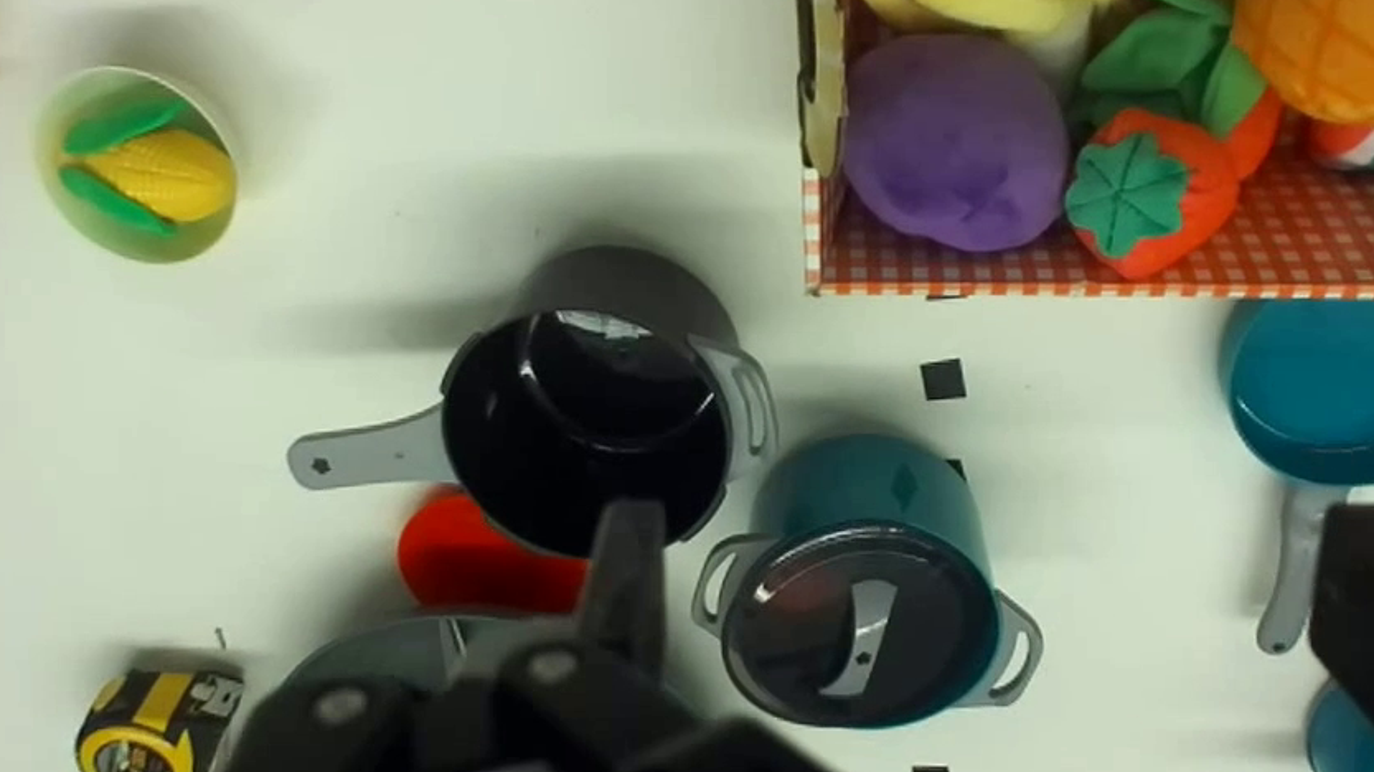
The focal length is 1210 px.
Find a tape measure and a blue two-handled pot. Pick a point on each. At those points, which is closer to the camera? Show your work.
Tape measure: at (160, 711), depth ≈ 61.6 cm
Blue two-handled pot: at (871, 632), depth ≈ 49.5 cm
Compare the depths: 49.5 < 61.6
Closer to the camera: blue two-handled pot
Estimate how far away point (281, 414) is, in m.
0.578
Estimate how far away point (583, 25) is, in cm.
47.9
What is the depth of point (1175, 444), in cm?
55.5
